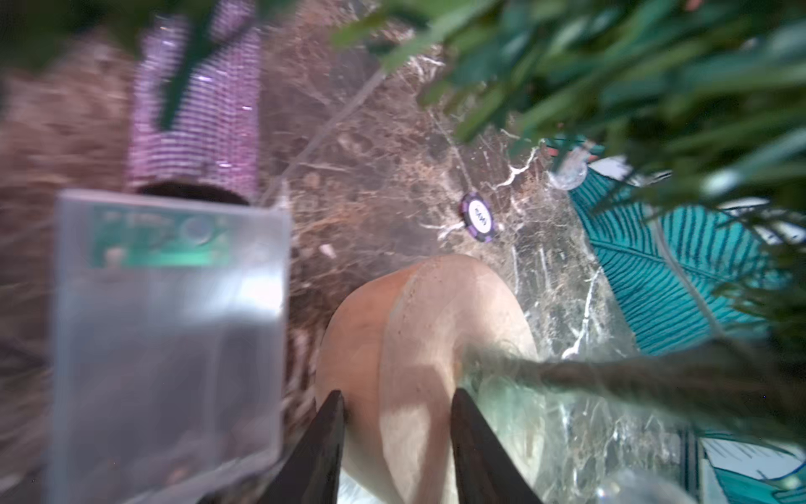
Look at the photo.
the purple poker chip fingertip range: 164 millimetres
